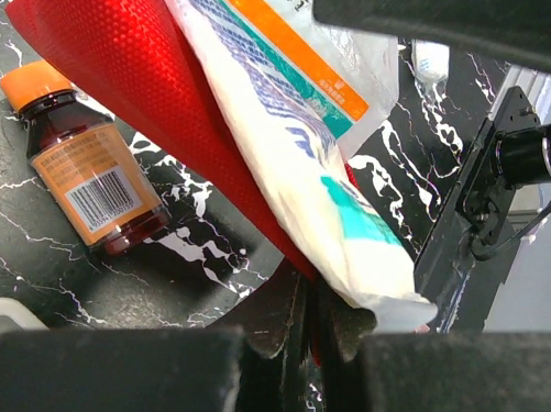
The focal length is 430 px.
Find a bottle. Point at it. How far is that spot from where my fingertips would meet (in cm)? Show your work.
Where the fingertips would meet: pixel (313, 259), depth ~ 14.9 cm
Bottle: pixel (90, 174), depth ~ 20.4 cm
Forward = object depth - fingertip depth = 20.4 - 14.9 = 5.5 cm
Right of the fingertips ~ -10.6 cm
Down from the fingertips ~ -3.3 cm
Straight-line distance = sqrt(forward**2 + right**2 + down**2) = sqrt(5.5**2 + (-10.6)**2 + (-3.3)**2) = 12.4 cm
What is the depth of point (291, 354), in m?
0.068
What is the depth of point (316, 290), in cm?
10.6
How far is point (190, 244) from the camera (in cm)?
27.2
